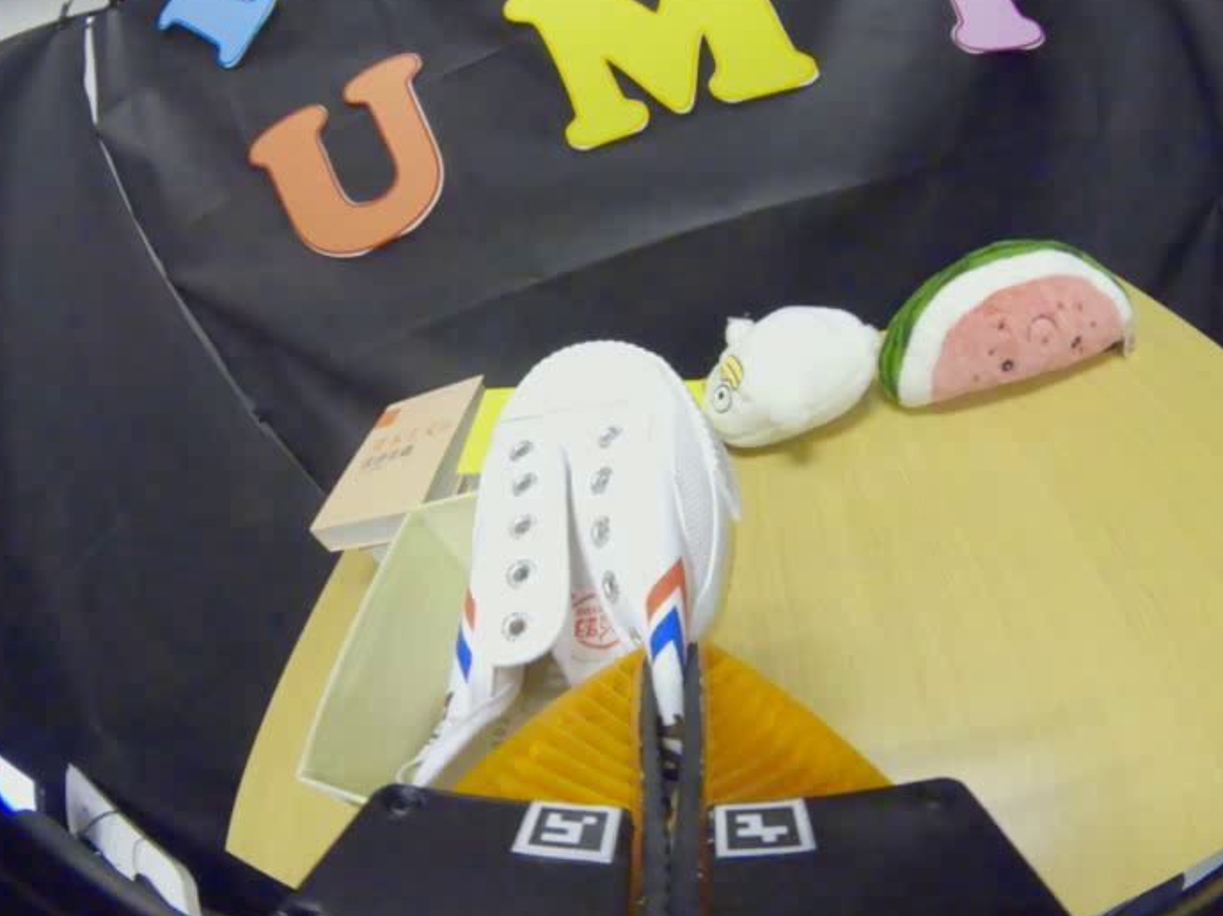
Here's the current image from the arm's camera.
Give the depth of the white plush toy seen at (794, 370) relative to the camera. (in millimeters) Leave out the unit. 549
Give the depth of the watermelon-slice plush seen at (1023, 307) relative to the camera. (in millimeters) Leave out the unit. 473
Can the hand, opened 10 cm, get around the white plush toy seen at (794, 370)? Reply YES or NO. NO
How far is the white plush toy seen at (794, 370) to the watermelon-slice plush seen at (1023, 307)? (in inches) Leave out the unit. 9.7
